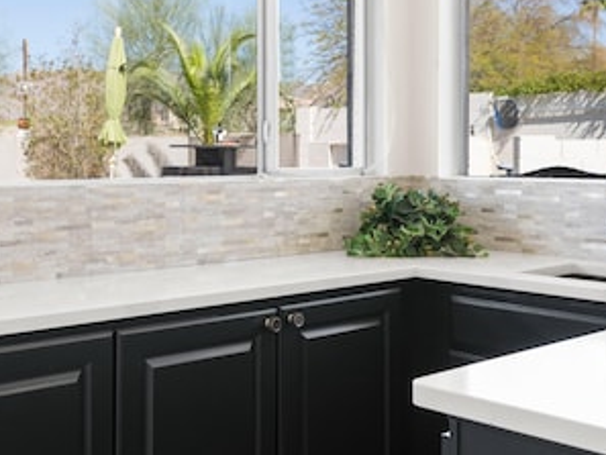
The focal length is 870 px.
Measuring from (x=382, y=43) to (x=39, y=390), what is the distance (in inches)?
84.2

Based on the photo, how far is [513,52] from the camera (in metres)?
3.38

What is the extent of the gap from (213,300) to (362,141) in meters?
1.49

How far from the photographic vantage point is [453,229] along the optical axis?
317 cm

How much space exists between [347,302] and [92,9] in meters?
1.21

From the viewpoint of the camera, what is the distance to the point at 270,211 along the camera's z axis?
3075 mm

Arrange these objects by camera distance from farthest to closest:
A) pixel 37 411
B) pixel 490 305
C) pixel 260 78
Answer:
pixel 260 78 > pixel 490 305 > pixel 37 411

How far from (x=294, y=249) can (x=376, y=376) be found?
652 millimetres

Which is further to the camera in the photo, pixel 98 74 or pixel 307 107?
pixel 307 107

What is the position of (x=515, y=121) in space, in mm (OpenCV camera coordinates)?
(813, -412, 3381)

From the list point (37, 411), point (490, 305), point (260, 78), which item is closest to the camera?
point (37, 411)

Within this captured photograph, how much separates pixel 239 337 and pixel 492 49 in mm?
1764

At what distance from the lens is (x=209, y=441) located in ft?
7.33

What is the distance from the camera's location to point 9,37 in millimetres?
2477

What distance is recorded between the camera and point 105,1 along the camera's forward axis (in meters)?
2.71

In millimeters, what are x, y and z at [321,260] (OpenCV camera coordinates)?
(60, 108, 3012)

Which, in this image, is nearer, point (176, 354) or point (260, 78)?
point (176, 354)

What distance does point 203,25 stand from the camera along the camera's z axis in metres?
3.00

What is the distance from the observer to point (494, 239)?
3.35 meters

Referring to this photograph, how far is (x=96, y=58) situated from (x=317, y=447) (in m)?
1.36

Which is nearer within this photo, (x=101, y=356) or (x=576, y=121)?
(x=101, y=356)

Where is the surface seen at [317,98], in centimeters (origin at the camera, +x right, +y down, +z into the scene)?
(5, -51, 339)

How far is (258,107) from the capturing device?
3.16m
